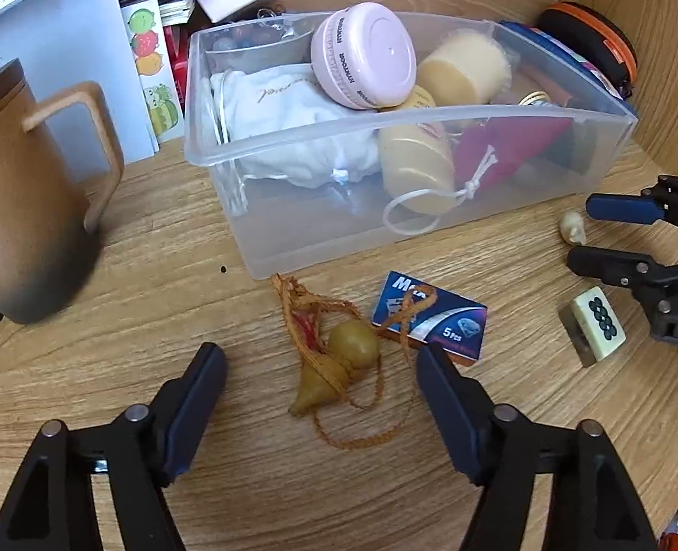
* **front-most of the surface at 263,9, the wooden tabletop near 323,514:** The wooden tabletop near 323,514.
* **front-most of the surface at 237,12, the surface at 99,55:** The surface at 99,55.
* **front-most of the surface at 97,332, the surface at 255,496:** The surface at 255,496.
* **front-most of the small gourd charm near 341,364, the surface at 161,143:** The small gourd charm near 341,364.
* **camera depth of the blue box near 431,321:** 12.6cm.
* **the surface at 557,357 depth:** 12.5cm.
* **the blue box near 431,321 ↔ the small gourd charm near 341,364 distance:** 4.2cm.
